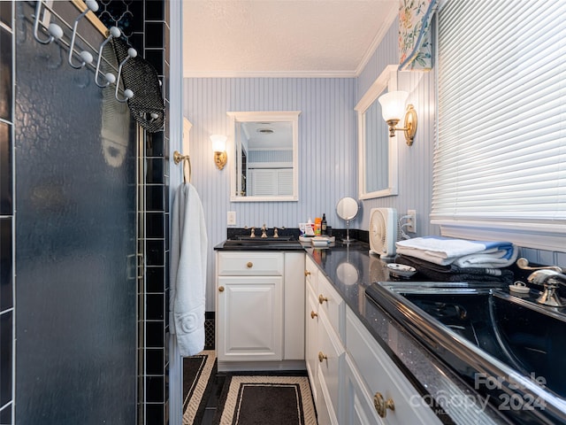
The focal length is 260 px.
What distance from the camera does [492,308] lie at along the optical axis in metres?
0.77

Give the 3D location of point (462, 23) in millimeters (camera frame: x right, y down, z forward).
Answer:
(795, -834, 1162)

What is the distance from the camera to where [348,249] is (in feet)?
6.39

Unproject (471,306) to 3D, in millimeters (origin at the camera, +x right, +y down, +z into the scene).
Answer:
(560, 279, 780)

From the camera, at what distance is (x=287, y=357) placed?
200 centimetres

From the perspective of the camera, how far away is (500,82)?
3.15 feet

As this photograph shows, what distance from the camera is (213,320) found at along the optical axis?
2521 mm

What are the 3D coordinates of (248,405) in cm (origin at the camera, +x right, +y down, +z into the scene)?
(-21, 121, 166)

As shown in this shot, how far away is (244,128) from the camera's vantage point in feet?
8.47

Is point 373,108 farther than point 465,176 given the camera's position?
Yes

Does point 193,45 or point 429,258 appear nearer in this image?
point 429,258

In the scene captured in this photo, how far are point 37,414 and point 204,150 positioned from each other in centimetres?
225

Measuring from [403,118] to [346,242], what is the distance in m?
1.09

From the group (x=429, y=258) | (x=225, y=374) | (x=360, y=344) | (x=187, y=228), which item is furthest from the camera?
(x=225, y=374)

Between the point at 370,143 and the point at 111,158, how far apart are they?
193 centimetres

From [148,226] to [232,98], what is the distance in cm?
184

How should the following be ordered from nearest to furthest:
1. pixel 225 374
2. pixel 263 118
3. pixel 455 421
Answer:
1. pixel 455 421
2. pixel 225 374
3. pixel 263 118

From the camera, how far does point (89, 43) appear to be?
0.79 metres

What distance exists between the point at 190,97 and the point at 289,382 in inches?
103

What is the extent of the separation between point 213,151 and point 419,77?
1.80m

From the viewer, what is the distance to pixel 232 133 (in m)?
2.55

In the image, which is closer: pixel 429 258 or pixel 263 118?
pixel 429 258

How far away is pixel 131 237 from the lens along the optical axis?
1047 millimetres
